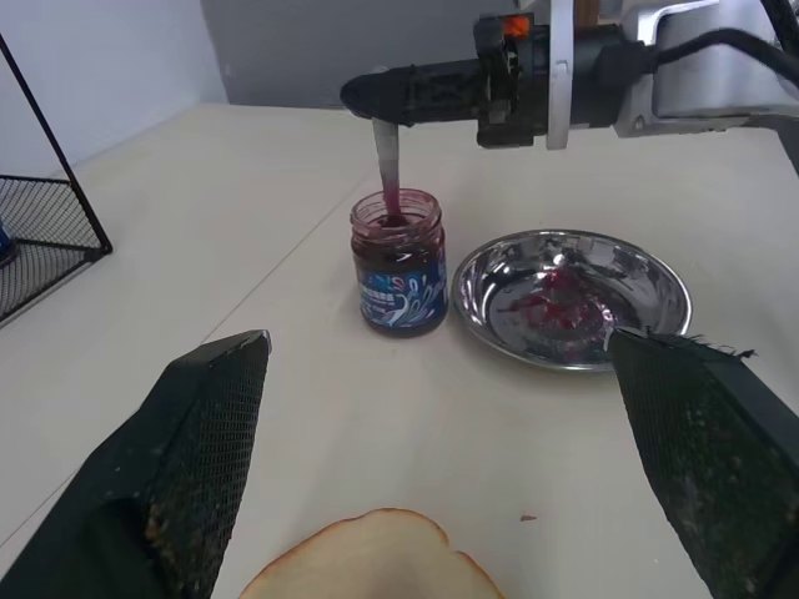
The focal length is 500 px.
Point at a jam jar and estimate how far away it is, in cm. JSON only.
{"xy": [397, 250], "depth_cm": 28.0}
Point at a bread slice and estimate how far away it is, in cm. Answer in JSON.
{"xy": [387, 554], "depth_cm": 20.0}
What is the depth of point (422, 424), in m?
0.267
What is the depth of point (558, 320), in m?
0.315
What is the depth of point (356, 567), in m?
0.198
